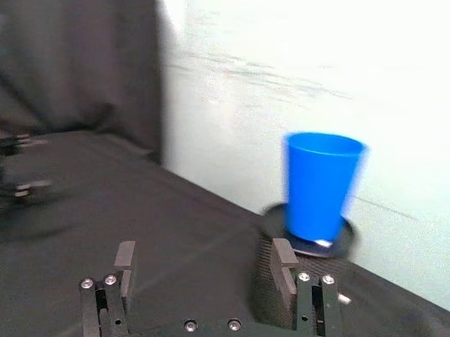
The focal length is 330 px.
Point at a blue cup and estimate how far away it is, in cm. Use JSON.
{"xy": [324, 160], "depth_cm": 24.5}
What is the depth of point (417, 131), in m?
0.538
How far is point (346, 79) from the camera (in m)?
0.611
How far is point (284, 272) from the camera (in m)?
0.143
